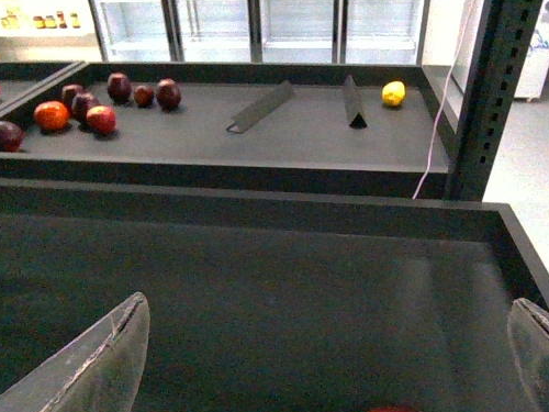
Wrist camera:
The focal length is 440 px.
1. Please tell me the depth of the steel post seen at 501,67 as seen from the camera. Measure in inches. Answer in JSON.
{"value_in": 25.3}
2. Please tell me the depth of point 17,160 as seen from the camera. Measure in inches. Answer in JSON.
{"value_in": 37.7}
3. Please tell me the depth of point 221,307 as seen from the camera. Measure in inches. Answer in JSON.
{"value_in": 26.0}
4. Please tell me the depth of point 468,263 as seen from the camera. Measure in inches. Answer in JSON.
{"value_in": 28.7}
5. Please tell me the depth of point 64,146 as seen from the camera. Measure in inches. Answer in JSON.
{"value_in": 44.7}
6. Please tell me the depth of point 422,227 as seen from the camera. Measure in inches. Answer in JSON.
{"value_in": 30.6}
